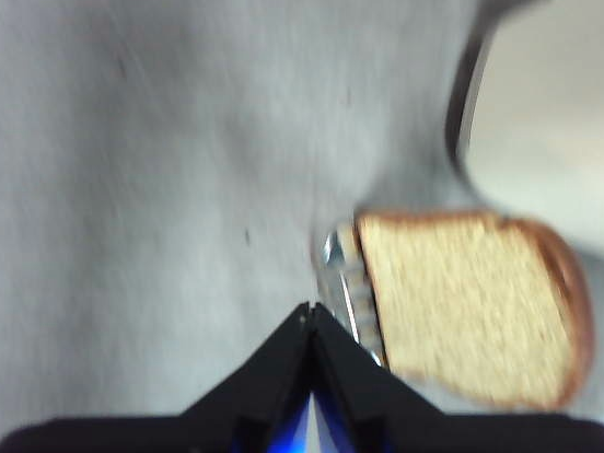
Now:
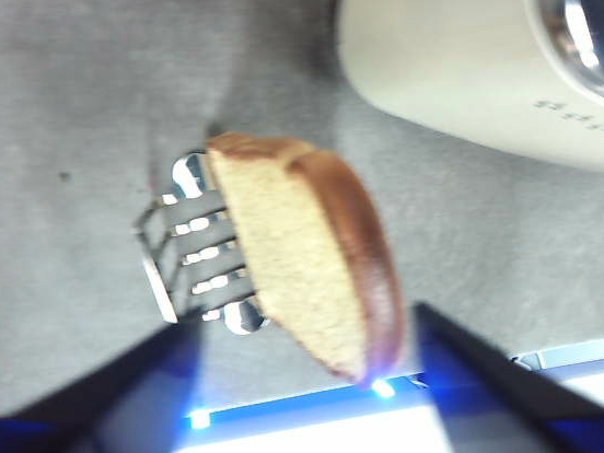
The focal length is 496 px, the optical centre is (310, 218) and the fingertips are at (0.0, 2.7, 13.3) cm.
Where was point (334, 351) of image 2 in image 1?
[511, 385]
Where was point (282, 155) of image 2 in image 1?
[489, 215]
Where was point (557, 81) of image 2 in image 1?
out of view
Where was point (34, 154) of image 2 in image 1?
[228, 217]
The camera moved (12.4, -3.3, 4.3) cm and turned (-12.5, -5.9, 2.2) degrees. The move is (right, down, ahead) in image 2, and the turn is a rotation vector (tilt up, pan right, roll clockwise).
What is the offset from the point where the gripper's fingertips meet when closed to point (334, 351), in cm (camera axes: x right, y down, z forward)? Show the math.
In image 1: (511, 385)
Lens distortion: small
With the camera's turn undone = (511, 385) rotated by (12.5, 5.9, -2.2) degrees = (566, 267)
Shift in x = 566 - 334 = 232 px
Pixels from centre = 566 - 310 = 256 px
Depth = (focal length · move right - pixels from centre · move ahead) / shift = (496 · 12.4 - 256 · 4.3) / 232 = (6150.4 - 1100.8) / 232 = 5049.6 / 232 = 21.8 cm
Right of the camera = (x - centre x) · depth / focal length = (334 - 310) · 21.8 / 496 = 1.1 cm
Down from the camera = (y - centre y) · depth / focal length = (351 - 218) · 21.8 / 496 = 5.8 cm
From the fingertips = (right, down, depth) - fingertips = (1.1, 5.8, 21.8) - (0.0, 2.7, 13.3) = (1.1, 3.1, 8.5) cm
Between the fingers? no
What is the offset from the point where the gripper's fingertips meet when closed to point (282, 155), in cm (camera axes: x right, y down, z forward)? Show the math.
In image 1: (489, 215)
Lens distortion: small
With the camera's turn undone = (489, 215) rotated by (12.5, 5.9, -2.2) degrees = (553, 94)
Shift in x = 553 - 282 = 271 px
Pixels from centre = 553 - 310 = 243 px
Depth = (focal length · move right - pixels from centre · move ahead) / shift = (496 · 12.4 - 243 · 4.3) / 271 = (6150.4 - 1044.9) / 271 = 5105.5 / 271 = 18.8 cm
Right of the camera = (x - centre x) · depth / focal length = (282 - 310) · 18.8 / 496 = -1.1 cm
Down from the camera = (y - centre y) · depth / focal length = (155 - 218) · 18.8 / 496 = -2.4 cm
From the fingertips = (right, down, depth) - fingertips = (-1.1, -2.4, 18.8) - (0.0, 2.7, 13.3) = (-1.1, -5.1, 5.5) cm
Between the fingers? no
